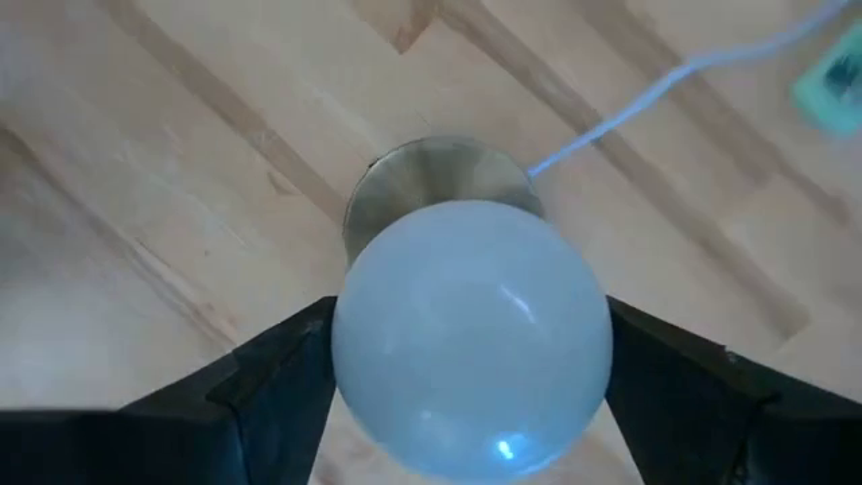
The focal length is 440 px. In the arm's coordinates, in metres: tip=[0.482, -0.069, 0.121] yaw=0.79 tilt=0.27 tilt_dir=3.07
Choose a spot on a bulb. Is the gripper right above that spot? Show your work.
Bulb: at (472, 325)
Going straight down, the gripper lands at: (469, 316)
Gap right in the picture ≈ 0.003 m
Gap up in the picture ≈ 0.007 m, ignoring height (the point only appears below the landing spot because of the viewpoint)
Picture right, in the arm's axes = (cos(yaw), sin(yaw)) = (cos(0.79), sin(0.79)) = (0.704, 0.710)
Picture up, in the arm's axes = (-sin(yaw), cos(yaw)) = (-0.710, 0.704)
Move = gap right × picture right + gap up × picture up = 0.003 × (0.704, 0.710) + 0.007 × (-0.710, 0.704) = (-0.003, 0.007) m
New position = tip + move = (0.482, -0.069) + (-0.003, 0.007) = (0.479, -0.062) m
Distance to move = √((-0.003)² + 0.007²) = 0.008 m
Lined up (within 0.02 m)? 0.008 < 0.02, so yes
